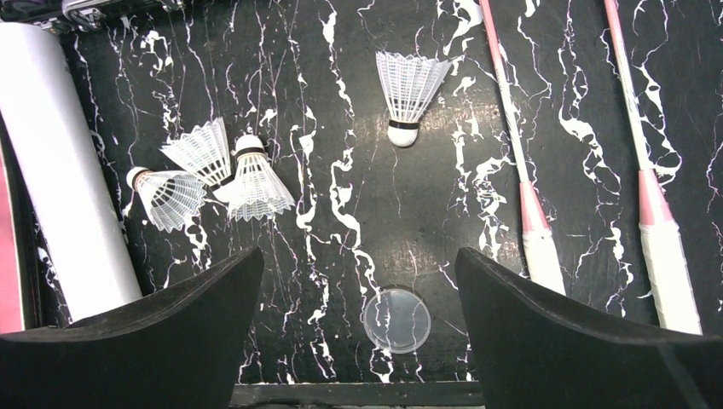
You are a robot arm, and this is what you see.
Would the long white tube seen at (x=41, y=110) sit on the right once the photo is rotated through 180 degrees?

yes

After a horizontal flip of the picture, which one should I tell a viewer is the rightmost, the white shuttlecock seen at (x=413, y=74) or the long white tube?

the long white tube

